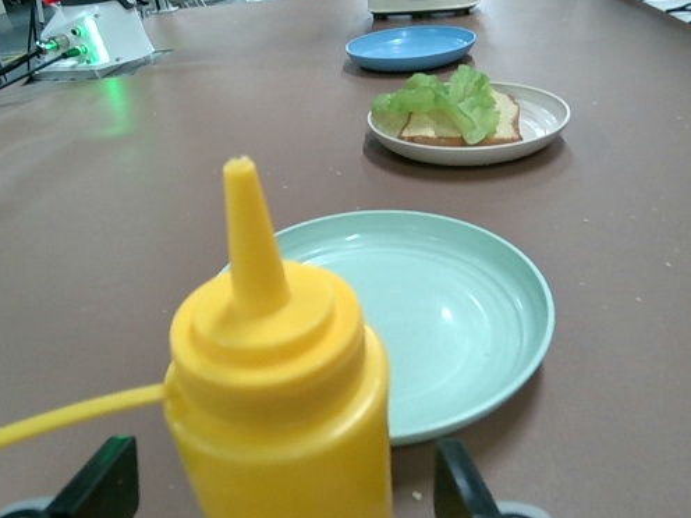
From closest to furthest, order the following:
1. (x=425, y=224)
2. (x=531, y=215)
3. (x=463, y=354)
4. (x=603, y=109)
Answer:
(x=463, y=354)
(x=425, y=224)
(x=531, y=215)
(x=603, y=109)

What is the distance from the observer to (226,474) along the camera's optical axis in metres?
0.096

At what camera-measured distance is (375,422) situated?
4.02 inches

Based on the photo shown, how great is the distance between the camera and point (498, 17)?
104.6 centimetres

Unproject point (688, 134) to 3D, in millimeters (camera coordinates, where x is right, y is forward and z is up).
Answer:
(326, 520, 119)

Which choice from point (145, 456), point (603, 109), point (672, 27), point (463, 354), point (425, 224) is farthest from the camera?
point (672, 27)

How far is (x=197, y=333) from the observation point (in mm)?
96

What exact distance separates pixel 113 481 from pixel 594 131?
54.7cm

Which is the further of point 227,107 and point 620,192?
point 227,107

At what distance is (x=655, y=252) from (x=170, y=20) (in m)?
1.379

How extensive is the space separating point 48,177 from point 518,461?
543 millimetres

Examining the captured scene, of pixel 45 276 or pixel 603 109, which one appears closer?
pixel 45 276

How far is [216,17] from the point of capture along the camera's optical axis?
134.9cm

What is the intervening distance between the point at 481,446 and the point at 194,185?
0.375m

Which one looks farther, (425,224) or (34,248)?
(34,248)

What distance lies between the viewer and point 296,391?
0.295ft

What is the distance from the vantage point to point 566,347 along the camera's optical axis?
298mm

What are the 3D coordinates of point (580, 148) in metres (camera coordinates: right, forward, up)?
(0.221, 0.514, 0.105)

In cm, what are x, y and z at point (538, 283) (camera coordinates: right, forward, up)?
(10.8, 30.6, -1.4)

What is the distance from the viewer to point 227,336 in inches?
3.65

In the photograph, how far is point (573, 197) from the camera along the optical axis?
0.439 metres

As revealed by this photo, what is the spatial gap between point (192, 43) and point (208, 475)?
1155mm

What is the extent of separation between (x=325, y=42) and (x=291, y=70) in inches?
7.50
